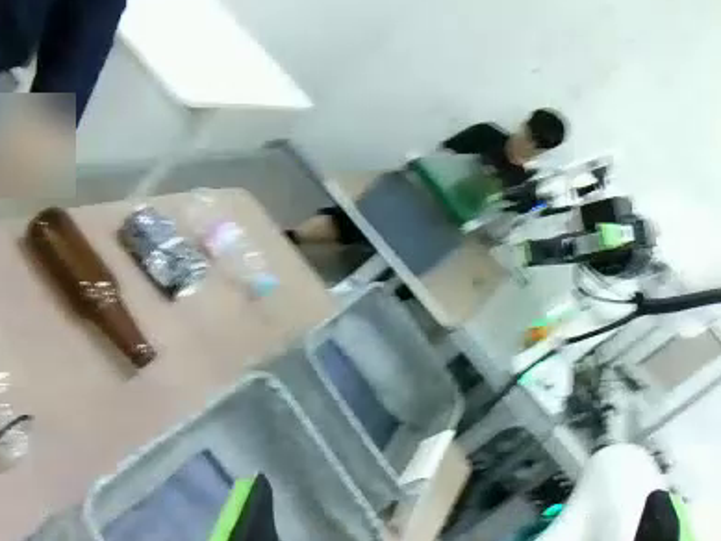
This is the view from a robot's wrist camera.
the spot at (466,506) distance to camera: 6.8ft
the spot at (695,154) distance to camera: 10.0ft
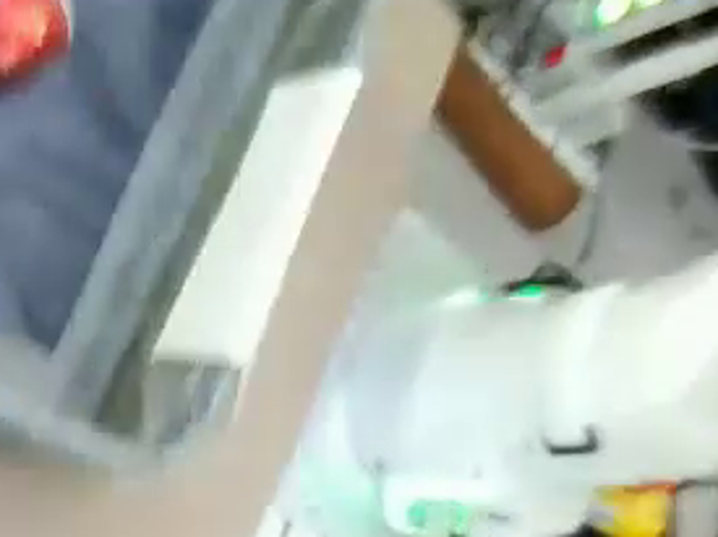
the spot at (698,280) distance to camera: 1.6ft
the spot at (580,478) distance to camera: 1.8ft
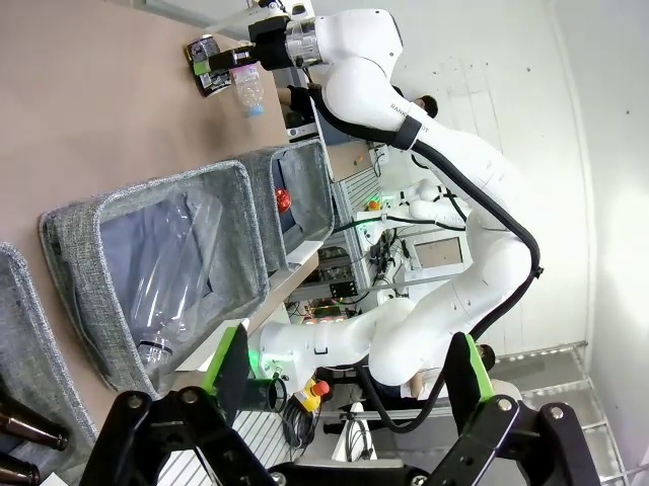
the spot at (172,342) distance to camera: 1.5ft
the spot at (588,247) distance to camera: 9.8ft
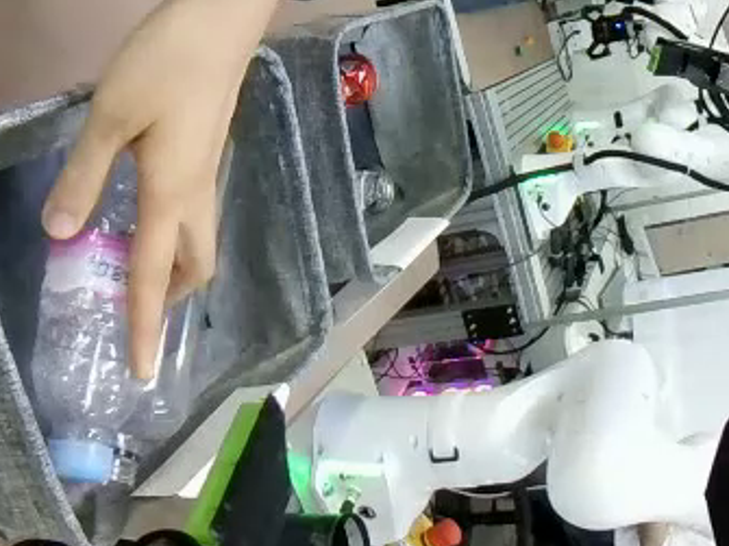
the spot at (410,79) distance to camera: 2.8ft
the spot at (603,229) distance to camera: 8.6ft
